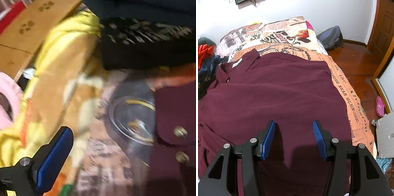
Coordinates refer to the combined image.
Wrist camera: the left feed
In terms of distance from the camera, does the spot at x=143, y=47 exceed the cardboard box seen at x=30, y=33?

No

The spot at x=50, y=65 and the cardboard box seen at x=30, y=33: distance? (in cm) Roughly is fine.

32 cm

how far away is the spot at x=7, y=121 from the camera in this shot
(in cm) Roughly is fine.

44 cm

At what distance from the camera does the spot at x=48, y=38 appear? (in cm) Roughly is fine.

33 cm

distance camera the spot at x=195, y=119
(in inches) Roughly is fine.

7 in

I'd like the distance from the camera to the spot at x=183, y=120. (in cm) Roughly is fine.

18 cm

